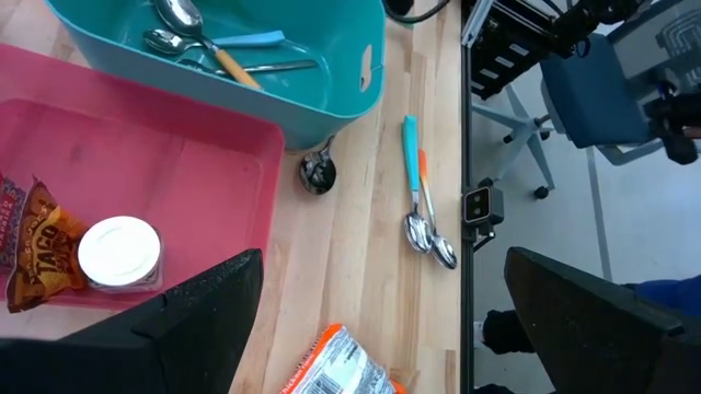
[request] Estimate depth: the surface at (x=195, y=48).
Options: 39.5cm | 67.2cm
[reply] 39.5cm
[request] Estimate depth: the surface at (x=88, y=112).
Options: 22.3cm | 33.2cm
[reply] 33.2cm
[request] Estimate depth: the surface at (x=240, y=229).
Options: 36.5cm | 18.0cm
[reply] 36.5cm
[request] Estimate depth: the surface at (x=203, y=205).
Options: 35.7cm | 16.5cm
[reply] 35.7cm
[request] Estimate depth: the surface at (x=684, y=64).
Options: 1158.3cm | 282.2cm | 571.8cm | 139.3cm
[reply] 139.3cm
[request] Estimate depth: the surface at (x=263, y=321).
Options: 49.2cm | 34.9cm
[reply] 34.9cm
